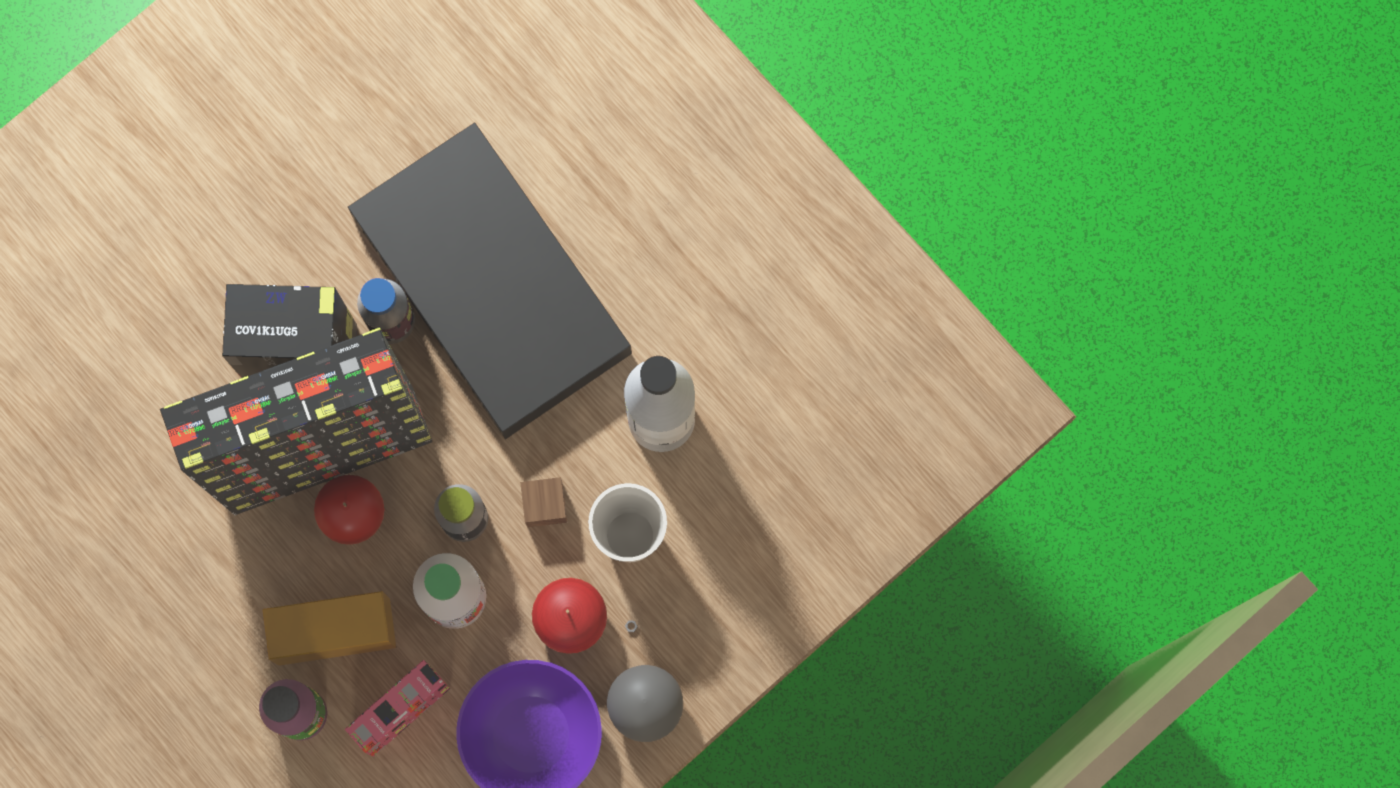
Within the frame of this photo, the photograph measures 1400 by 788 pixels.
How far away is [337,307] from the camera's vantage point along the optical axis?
2.533 meters

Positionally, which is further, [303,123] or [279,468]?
[303,123]

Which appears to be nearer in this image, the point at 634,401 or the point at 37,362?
the point at 634,401

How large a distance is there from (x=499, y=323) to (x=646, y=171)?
0.662ft

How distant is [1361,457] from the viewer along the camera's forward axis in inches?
136.54

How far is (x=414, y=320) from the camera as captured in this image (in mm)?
2674

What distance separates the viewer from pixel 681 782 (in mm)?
3404

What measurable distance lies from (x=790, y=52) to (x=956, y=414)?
39.05 inches

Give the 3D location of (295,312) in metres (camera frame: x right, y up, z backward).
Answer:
(-0.341, 0.069, -2.508)

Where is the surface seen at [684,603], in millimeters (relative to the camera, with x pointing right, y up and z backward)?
(-14, -185, -2634)

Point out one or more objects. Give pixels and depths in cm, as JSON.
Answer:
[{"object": "bowl", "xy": [529, 728], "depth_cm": 261.1}, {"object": "bottle", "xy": [293, 709], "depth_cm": 248.8}]

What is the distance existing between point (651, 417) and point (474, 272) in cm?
24.4

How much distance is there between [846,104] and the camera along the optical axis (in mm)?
3539

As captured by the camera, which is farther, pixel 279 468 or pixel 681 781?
pixel 681 781

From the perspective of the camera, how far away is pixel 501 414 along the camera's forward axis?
261.8cm

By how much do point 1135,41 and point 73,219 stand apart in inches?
55.57

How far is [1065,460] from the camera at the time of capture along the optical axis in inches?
136.51

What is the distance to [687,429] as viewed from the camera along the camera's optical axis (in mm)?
2601
